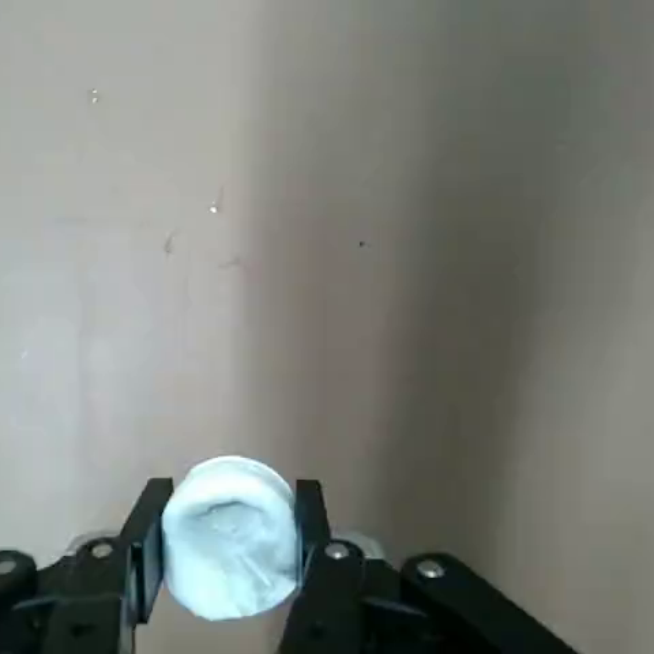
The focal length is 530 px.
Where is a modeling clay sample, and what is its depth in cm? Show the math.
Location: (228, 537)
Edge pixels: (227, 457), (233, 619)
Apparent size = √((233 - 227)² + (619 - 457)²) = 162 px
Actual size ≈ 4.2 cm
Depth = focal length · actual size / apparent size = 530 · 4.2 / 162 = 13.7 cm
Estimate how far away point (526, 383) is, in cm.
36.0
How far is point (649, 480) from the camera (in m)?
0.374
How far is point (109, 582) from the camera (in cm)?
9.7
